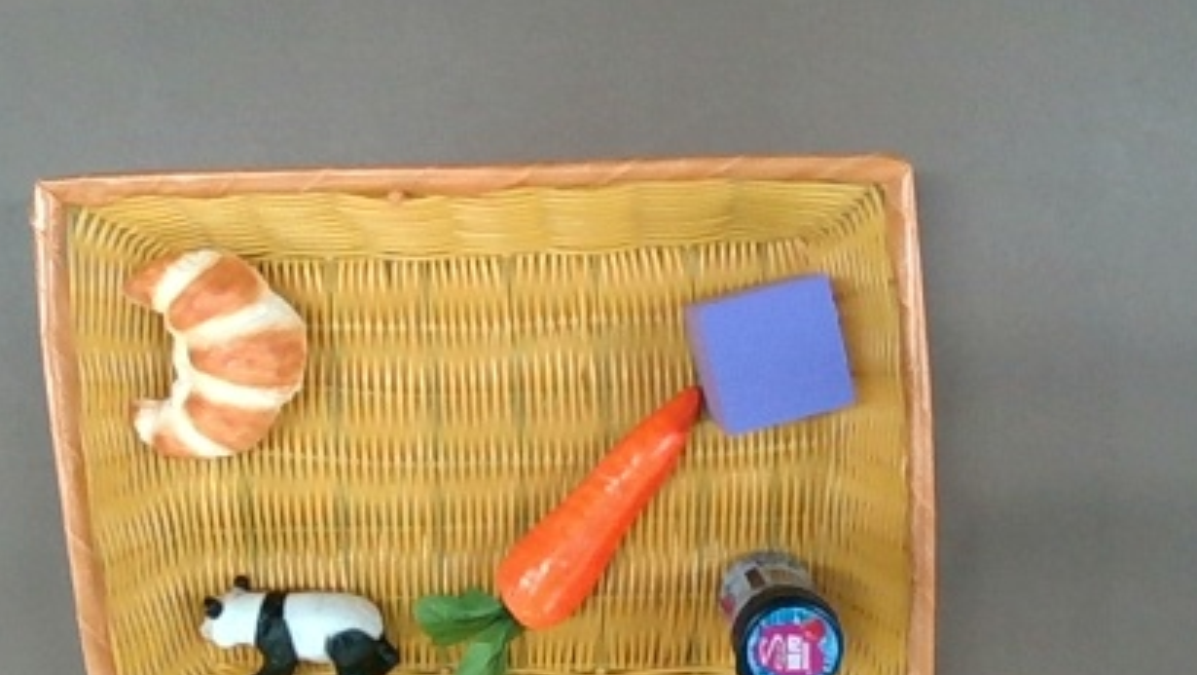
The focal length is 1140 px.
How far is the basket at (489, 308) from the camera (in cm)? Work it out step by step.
Physical span ≈ 39.9 cm
Opposite edges: (61, 482), (928, 457)
Span in the image = √((928 - 61)² + (482 - 457)²) = 867 px
Distance from the camera = focal length · physical span / span in the image = 1140 · 39.9 / 867 = 52.5 cm
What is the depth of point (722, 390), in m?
0.512
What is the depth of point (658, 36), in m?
0.558
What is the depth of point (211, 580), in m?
0.578
